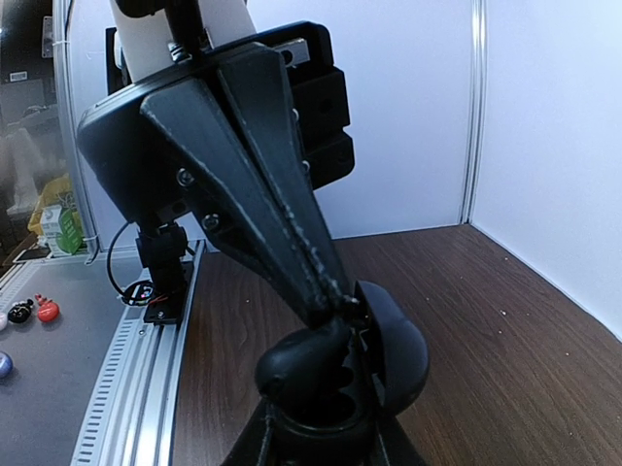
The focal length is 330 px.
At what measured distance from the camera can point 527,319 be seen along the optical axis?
18.57 inches

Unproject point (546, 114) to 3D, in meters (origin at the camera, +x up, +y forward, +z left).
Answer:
(0.250, 0.555, -0.494)

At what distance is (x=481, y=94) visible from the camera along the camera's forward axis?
0.748 meters

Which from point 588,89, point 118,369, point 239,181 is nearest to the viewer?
point 239,181

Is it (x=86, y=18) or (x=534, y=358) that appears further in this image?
(x=86, y=18)

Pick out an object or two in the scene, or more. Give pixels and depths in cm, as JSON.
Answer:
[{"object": "black rounded earbud", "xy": [296, 364], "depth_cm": 6.6}]

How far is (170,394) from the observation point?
363 millimetres

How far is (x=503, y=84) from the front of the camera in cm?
66.8

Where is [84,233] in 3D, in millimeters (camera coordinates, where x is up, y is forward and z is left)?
(-6, 684, 579)

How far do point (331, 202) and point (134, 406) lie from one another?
613 millimetres

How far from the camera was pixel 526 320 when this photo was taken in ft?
1.548

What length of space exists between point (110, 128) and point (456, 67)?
0.861 m

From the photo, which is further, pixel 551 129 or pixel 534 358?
pixel 551 129

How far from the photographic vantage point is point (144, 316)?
49.5 centimetres

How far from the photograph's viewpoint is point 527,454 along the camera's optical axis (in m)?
0.258

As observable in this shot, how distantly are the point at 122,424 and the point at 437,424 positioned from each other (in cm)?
38.0

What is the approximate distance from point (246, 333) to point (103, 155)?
1.429 ft

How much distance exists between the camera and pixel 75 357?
398mm
